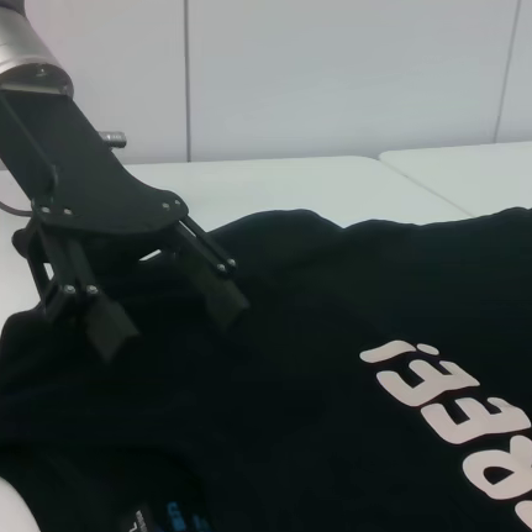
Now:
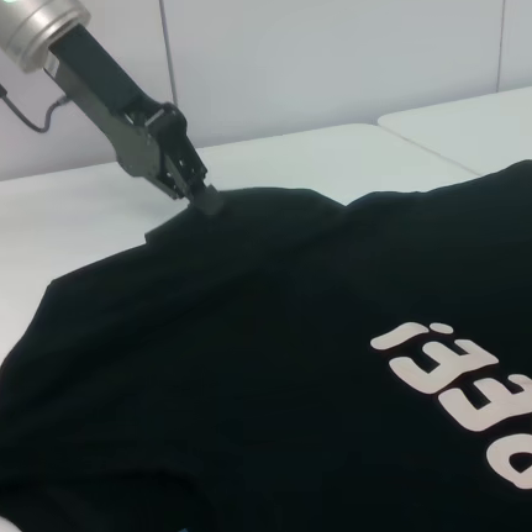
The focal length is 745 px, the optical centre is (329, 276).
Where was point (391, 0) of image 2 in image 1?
[404, 44]
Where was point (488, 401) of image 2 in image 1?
[467, 418]
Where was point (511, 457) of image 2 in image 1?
[486, 469]
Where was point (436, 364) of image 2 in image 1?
[420, 380]
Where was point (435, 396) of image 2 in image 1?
[417, 409]
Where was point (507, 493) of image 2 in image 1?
[480, 501]
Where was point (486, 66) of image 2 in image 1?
[487, 116]
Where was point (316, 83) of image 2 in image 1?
[324, 113]
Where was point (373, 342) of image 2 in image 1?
[362, 355]
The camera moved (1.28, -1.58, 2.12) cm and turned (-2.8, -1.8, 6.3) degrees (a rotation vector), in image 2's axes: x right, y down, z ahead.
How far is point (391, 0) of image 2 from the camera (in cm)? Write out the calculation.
In image 1: (404, 44)
Lens distortion: small
Corrected for the turn = (404, 44) rotated by (2.8, 1.8, -6.3) degrees = (401, -6)
Disparity in x = 401 - 391 = 10 px
Pixels from centre = 401 - 329 = 72 px
Depth = (focal length * move right - pixels from centre * move ahead) / disparity = (745 * 1.28 - 72 * 2.12) / 10 = (953.6 - 152.64) / 10 = 800.96 / 10 = 80.1 cm
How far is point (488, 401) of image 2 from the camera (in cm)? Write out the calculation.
In image 1: (467, 418)
Lens distortion: small
Corrected for the turn = (467, 418) rotated by (2.8, 1.8, -6.3) degrees = (503, 364)
Disparity in y = 364 - 401 = -37 px
Pixels from centre = 364 - 276 = 88 px
Depth = (focal length * move down - pixels from centre * move ahead) / disparity = (745 * (-1.58) - 88 * 2.12) / (-37) = (-1177.1 - 186.56) / (-37) = -1363.66 / (-37) = 36.9 cm
